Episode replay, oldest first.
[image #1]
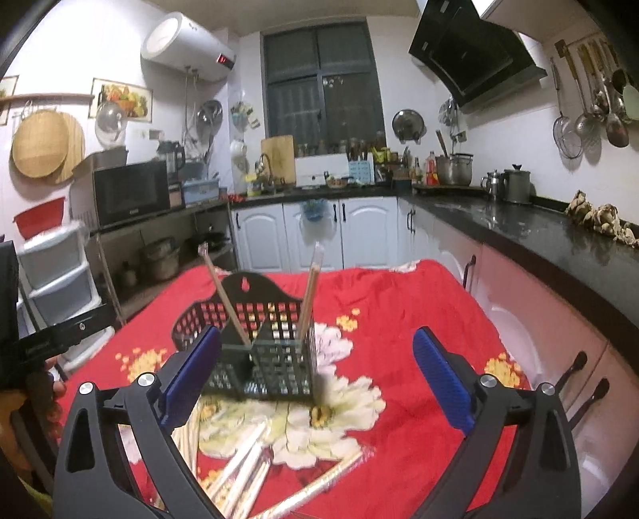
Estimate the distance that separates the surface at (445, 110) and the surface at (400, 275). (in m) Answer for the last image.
About 1.832 m.

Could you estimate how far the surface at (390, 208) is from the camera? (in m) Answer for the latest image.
About 1.625 m.

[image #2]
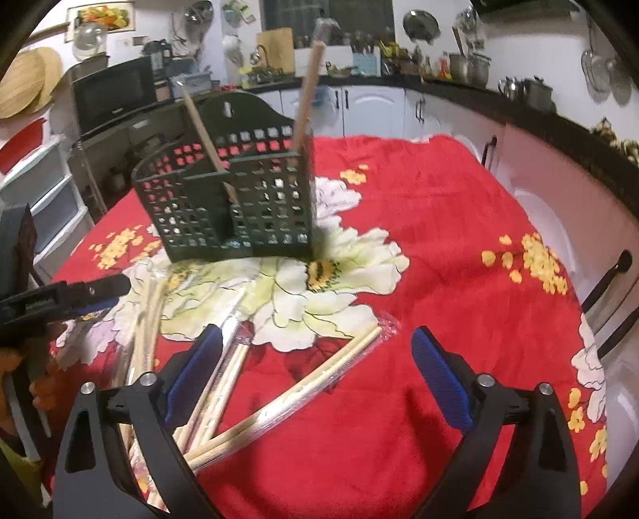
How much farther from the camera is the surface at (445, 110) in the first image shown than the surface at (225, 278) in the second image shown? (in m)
1.339 m.

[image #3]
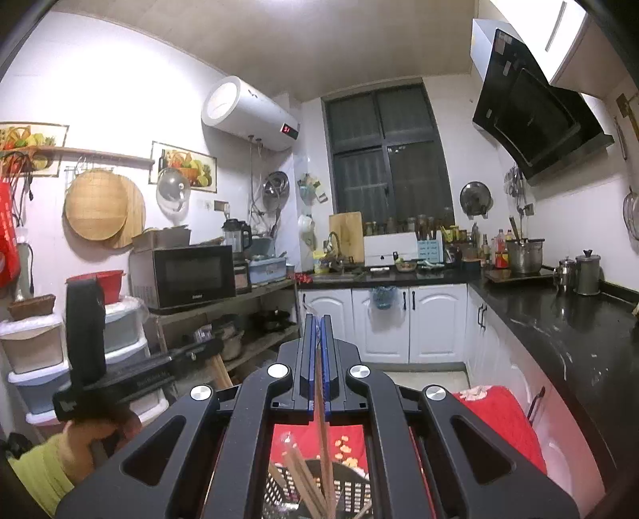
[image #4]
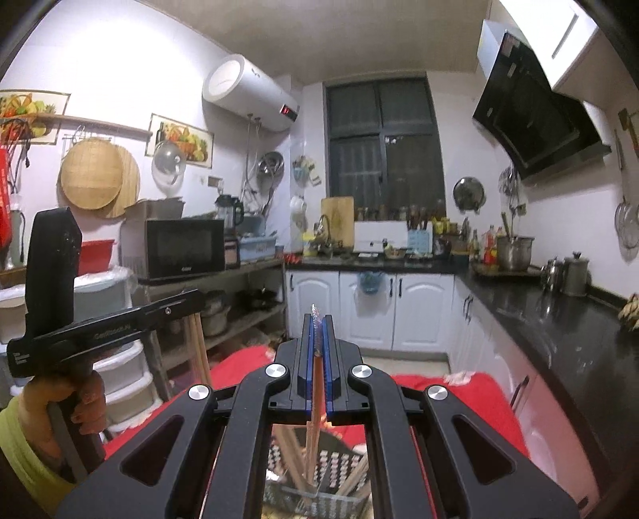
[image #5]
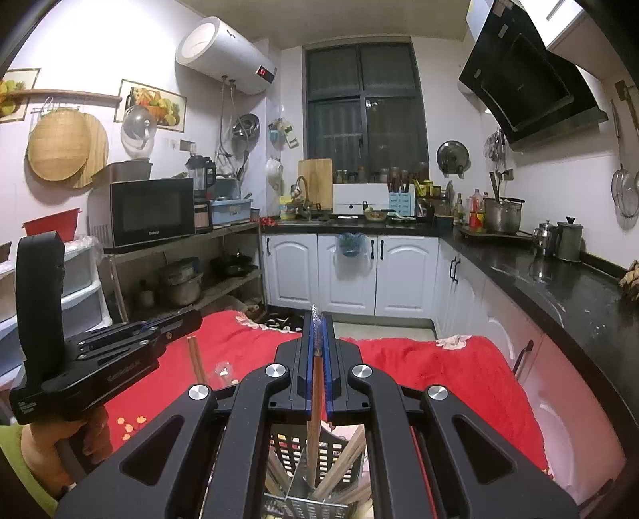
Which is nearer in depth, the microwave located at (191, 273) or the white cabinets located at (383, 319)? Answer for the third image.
The microwave.

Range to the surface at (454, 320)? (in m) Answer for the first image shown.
About 0.385 m.

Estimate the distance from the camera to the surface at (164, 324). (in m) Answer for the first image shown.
About 0.467 m.

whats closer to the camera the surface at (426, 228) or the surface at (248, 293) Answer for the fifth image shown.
The surface at (426, 228).

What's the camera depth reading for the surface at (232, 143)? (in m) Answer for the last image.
About 1.834 m.

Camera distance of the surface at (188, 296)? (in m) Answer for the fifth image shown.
About 1.128 m.

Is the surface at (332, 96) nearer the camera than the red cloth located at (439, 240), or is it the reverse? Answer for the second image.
The red cloth located at (439, 240).

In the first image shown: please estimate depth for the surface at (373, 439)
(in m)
About 0.214 m.

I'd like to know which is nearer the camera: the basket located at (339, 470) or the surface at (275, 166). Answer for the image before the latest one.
The basket located at (339, 470).

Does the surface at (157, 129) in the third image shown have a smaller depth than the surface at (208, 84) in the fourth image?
Yes.

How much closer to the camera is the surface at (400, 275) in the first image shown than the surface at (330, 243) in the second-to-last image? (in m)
1.594 m.

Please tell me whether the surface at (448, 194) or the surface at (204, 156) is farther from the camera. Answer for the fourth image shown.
The surface at (448, 194).

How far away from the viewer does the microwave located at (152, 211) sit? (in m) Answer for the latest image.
About 0.828 m.

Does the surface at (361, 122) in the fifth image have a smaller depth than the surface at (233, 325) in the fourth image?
No.

